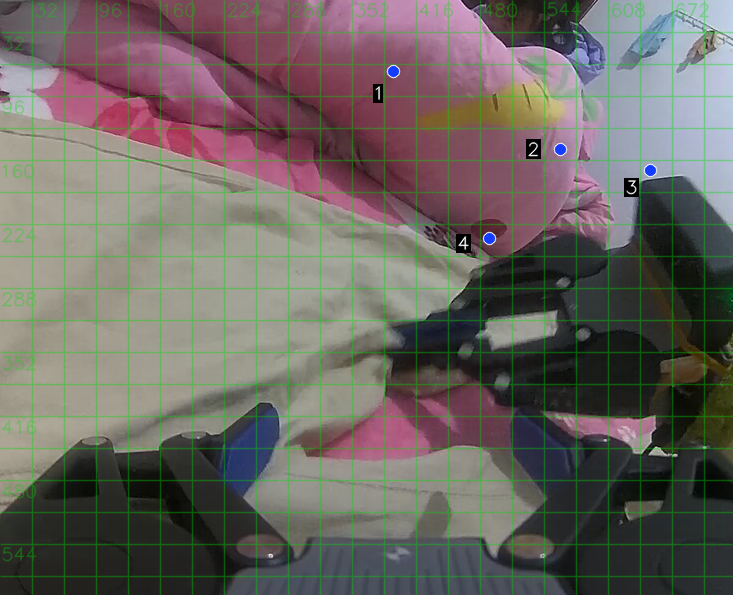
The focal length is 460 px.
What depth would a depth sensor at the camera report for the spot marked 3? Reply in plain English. It's 141.0 cm away.
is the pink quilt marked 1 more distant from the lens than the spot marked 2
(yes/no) no
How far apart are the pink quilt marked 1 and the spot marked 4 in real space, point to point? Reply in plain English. 28.7 cm or so.
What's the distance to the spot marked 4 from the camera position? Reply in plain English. Roughly 60.4 cm from the viewpoint.
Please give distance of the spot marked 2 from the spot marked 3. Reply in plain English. 125.2 cm or so.
